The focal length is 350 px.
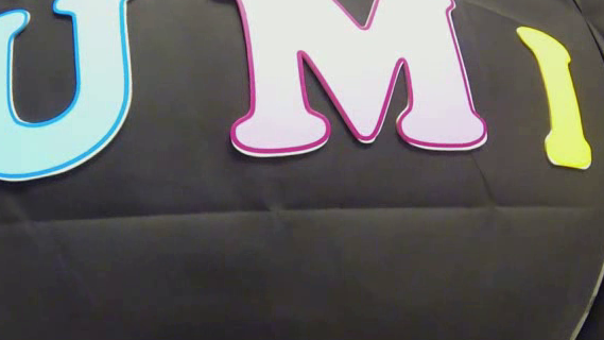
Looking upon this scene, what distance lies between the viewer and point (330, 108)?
0.415 metres

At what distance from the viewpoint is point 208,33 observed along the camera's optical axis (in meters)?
0.387

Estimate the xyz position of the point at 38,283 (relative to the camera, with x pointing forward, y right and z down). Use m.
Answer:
(0.350, -0.356, 0.164)

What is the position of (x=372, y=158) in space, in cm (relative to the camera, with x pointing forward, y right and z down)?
(42.5, 8.7, -1.8)

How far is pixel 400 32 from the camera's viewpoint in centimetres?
43.1

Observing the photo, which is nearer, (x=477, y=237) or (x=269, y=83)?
(x=269, y=83)

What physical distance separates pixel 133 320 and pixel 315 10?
0.527 m

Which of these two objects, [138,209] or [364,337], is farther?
[364,337]

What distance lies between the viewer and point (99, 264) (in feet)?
1.205

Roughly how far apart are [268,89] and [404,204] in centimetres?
23.1

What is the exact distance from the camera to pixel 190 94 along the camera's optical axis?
1.263ft

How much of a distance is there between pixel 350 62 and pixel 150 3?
26.3 cm

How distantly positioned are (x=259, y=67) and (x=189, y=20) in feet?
0.369

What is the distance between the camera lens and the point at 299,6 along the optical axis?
15.97 inches

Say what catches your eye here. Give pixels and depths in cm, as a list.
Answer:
- black cloth wall (208, 271): 39.3 cm

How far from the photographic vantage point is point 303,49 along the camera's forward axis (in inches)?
16.02

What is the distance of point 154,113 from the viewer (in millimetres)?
378
